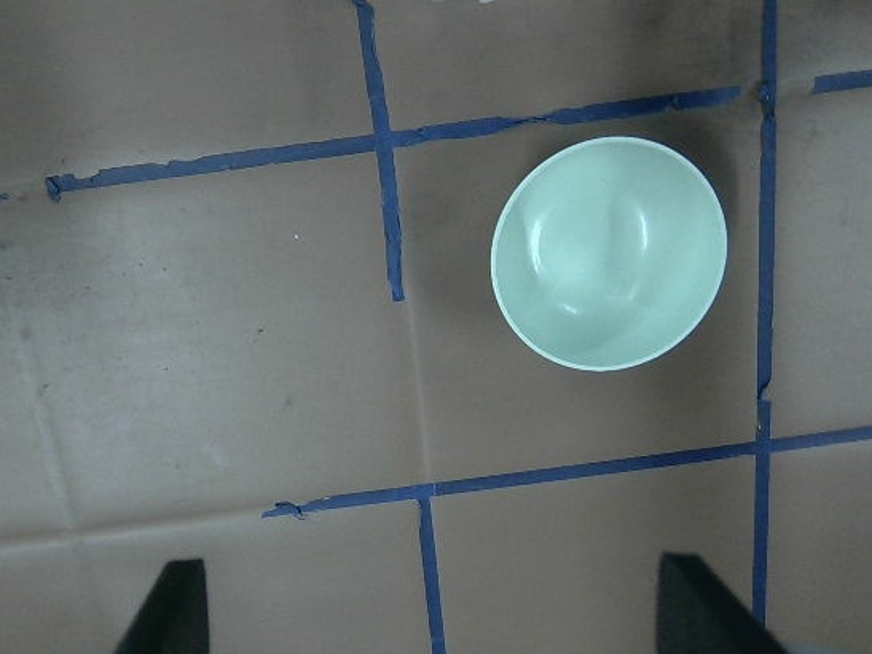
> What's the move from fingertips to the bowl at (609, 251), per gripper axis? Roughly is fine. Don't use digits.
Right one hundred thirty-seven millimetres; up sixty-four millimetres; forward three hundred fifteen millimetres.
